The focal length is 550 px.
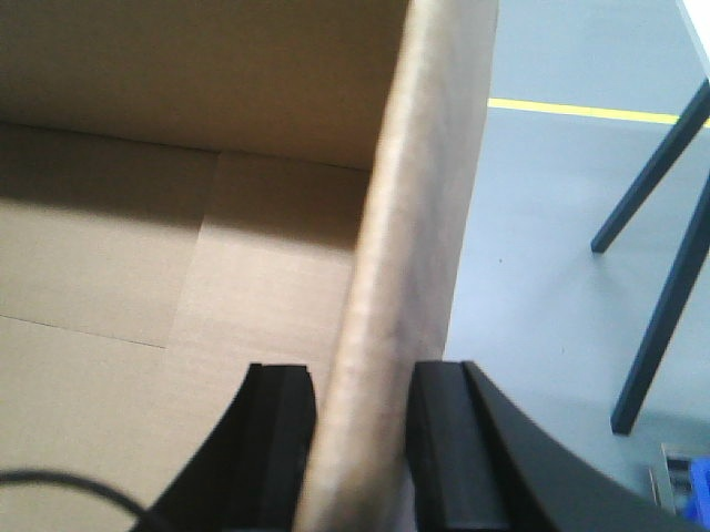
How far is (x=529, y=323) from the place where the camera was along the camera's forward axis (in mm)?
1124

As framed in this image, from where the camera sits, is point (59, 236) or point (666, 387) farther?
point (666, 387)

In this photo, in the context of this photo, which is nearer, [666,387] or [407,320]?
[407,320]

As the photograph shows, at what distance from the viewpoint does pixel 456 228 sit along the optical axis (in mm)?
168

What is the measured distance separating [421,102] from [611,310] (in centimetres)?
112.4

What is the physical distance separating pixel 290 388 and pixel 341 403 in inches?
0.59

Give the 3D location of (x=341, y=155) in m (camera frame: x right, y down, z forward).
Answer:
(-0.007, -0.053, 0.314)

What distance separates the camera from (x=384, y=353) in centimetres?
9.8

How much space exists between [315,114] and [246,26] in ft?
0.219

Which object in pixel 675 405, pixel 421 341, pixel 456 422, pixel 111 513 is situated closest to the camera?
pixel 456 422

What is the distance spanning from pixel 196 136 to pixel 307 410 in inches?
10.41

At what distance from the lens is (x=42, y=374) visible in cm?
33.2

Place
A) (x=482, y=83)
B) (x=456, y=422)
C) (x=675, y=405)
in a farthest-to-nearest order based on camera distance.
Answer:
(x=675, y=405) → (x=482, y=83) → (x=456, y=422)

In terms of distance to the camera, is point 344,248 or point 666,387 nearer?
point 344,248

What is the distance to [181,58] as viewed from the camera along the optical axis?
0.824 feet

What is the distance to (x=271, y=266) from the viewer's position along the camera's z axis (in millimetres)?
331

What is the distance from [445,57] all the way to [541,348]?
106.7cm

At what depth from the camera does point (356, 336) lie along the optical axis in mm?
97

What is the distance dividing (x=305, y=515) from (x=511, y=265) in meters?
1.154

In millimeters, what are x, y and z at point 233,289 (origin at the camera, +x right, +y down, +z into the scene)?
(-72, 26, 330)

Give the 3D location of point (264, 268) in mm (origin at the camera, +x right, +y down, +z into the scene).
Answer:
(-53, 13, 329)

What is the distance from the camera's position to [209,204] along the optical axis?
1.139 ft

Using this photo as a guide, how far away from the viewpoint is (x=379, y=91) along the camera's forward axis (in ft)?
0.768
